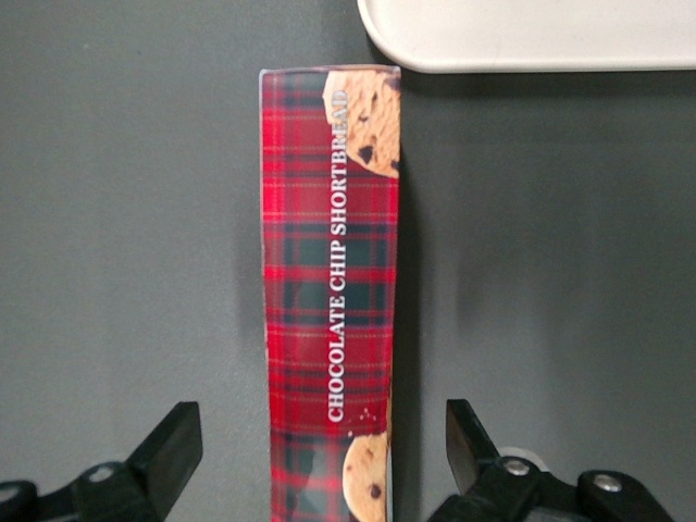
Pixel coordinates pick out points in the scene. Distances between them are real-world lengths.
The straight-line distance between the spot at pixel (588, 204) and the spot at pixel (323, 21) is 0.149 m.
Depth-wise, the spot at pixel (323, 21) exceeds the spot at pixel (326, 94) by 0.080 m.
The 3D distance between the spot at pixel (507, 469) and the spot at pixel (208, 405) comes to 0.158 m.
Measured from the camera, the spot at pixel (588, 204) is 0.195 m away.
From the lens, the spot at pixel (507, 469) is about 0.102 m away.
